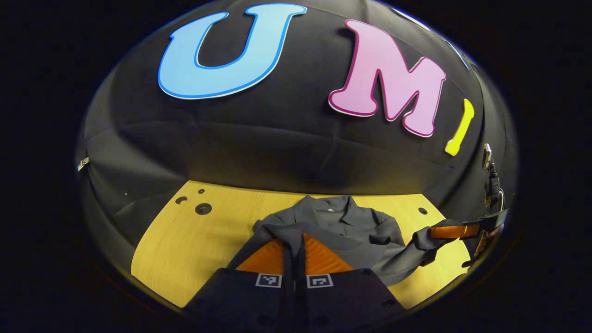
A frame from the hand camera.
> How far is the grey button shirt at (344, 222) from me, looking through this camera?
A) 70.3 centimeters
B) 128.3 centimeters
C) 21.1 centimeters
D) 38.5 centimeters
D) 38.5 centimeters
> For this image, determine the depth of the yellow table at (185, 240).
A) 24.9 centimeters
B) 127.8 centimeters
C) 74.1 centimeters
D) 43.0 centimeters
A) 24.9 centimeters
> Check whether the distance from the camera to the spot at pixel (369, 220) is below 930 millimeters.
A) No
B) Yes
B) Yes
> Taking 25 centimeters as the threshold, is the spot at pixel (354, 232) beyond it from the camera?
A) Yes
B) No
A) Yes
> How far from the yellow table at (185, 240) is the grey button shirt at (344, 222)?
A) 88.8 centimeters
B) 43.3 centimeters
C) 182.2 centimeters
B) 43.3 centimeters
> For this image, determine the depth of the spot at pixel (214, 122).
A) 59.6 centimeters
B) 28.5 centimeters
B) 28.5 centimeters
